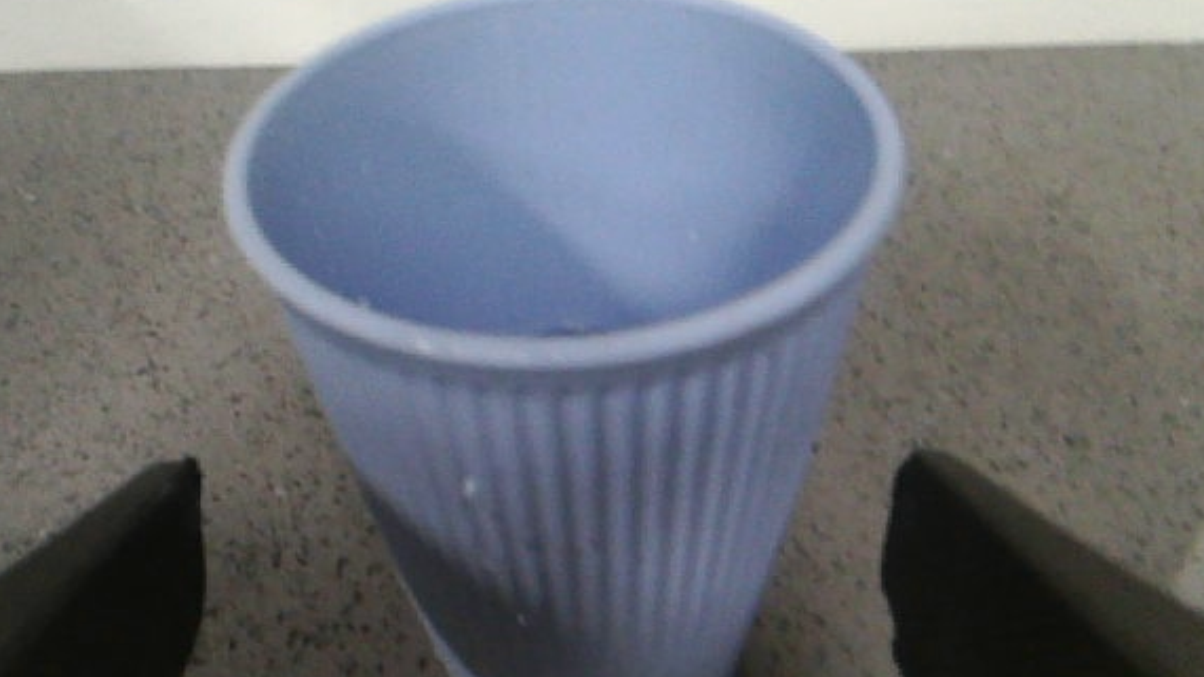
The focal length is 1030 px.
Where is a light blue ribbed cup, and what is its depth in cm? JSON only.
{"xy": [561, 228], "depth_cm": 17.9}
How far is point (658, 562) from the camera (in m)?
0.13
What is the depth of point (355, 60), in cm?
15.0
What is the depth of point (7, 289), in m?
0.28
